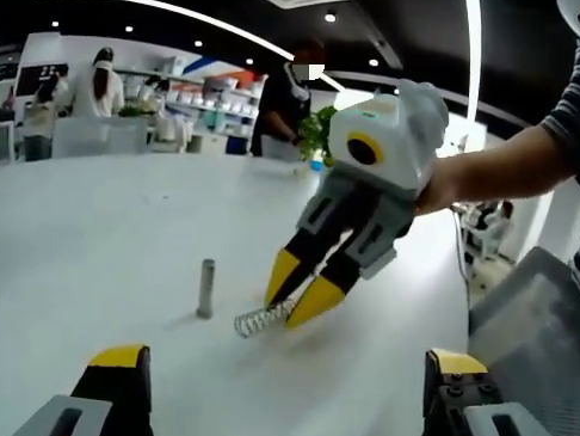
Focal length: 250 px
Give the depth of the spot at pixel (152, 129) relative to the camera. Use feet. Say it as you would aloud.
Eight feet.
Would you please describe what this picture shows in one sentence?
A person's arm holds a white and grey gripper with yellow-tipped fingers at a small coil on a white table, near an upright metal cylinder, with people and shelves in the background.
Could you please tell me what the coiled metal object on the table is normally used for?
It is a spring, normally used to absorb or store energy and push parts back into place.
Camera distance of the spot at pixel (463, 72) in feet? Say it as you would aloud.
Ten feet.
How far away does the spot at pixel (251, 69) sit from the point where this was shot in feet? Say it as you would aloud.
Sixteen feet.
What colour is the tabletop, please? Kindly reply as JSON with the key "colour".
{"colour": "white"}
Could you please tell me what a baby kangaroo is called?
A baby kangaroo is called a joey.
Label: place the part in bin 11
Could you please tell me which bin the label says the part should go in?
Bin 11
